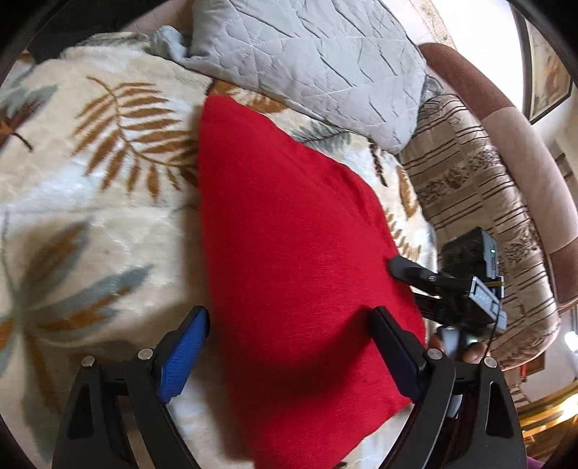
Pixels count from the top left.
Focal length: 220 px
At what distance from the camera does point column 379, row 315 appear (millimeters)? Use a full sentence.
Relative to the camera, point column 379, row 315 sits at a depth of 101 millimeters.
What is the true 3D distance from point column 280, row 141 to point column 166, row 145 (millimeters)? Use a full sentence.
The estimated distance from point column 166, row 145 to point column 280, row 141 is 94 millimeters.
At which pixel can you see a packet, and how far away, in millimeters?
I can't spot any packet.
